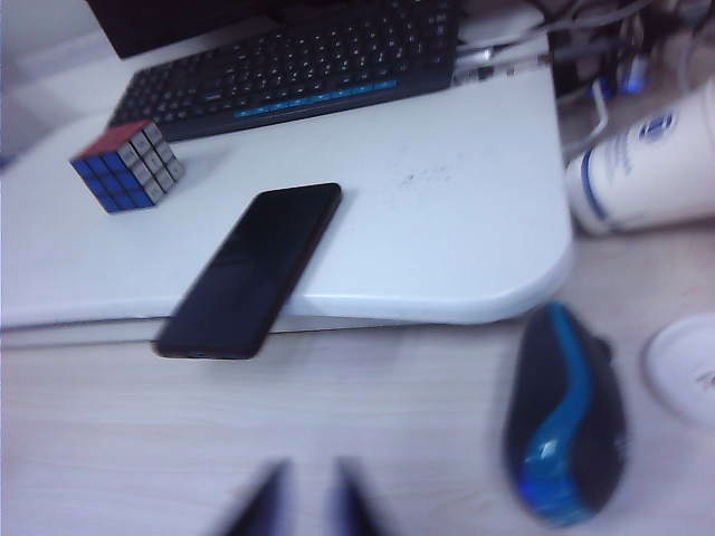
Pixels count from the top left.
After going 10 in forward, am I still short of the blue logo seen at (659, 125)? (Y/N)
N.

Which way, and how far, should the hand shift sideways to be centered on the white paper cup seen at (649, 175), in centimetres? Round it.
Right: 16 cm.

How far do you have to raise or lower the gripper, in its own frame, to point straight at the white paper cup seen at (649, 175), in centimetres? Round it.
Down: 2 cm.

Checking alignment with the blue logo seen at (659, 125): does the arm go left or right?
Right.

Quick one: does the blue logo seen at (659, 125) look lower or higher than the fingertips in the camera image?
Higher.

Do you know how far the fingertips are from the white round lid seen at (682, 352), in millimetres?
225 mm.

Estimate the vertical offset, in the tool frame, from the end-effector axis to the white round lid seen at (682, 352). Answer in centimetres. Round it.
Down: 8 cm.

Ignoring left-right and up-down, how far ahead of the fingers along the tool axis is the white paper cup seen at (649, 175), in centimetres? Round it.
20 cm.

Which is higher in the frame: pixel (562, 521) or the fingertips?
The fingertips.

